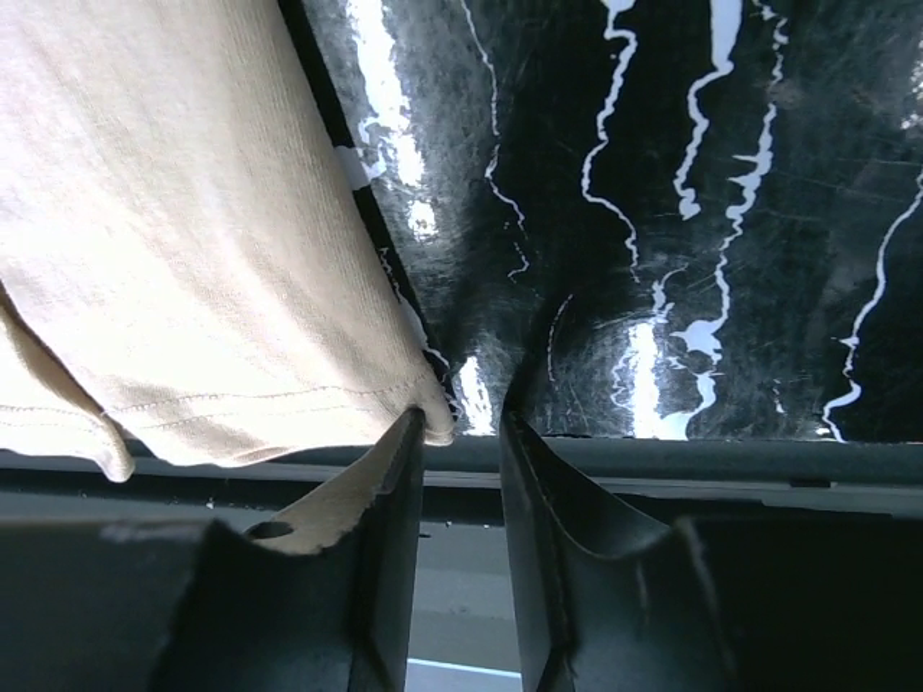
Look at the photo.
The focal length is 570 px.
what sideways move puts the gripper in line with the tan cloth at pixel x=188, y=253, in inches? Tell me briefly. Around 2.4in left.
